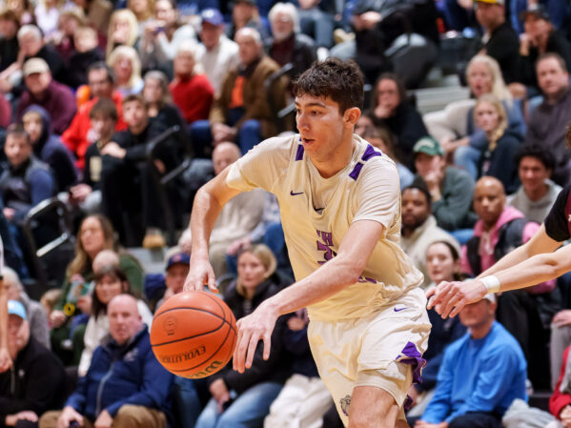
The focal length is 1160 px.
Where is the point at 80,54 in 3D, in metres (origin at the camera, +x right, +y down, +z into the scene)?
(-2.45, -1.90, 13.90)

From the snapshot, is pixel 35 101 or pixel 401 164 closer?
pixel 401 164

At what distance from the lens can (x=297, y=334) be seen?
813 cm

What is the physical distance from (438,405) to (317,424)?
0.88 metres

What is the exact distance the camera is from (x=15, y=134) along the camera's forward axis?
1144cm

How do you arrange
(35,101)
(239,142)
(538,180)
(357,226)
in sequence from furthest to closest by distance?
(35,101) > (239,142) > (538,180) > (357,226)

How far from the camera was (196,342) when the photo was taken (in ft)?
13.3

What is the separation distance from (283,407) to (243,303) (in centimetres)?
87

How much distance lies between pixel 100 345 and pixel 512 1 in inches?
237

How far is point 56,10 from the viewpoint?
51.0 ft

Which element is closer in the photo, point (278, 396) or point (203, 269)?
point (203, 269)

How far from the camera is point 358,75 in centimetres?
447

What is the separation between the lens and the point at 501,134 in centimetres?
990

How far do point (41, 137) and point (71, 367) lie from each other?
11.5ft

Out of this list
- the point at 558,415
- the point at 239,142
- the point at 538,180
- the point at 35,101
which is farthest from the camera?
the point at 35,101

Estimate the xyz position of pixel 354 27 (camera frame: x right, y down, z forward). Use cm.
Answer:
(71, -194, 1212)

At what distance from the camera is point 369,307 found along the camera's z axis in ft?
14.7

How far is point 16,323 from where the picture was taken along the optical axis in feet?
29.2

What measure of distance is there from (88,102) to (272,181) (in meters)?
8.45

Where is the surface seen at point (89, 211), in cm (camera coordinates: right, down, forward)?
(-192, -3, 1131)

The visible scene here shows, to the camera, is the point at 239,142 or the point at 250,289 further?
the point at 239,142

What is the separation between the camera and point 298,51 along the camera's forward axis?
1173 cm

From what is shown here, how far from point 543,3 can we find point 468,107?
1782 mm
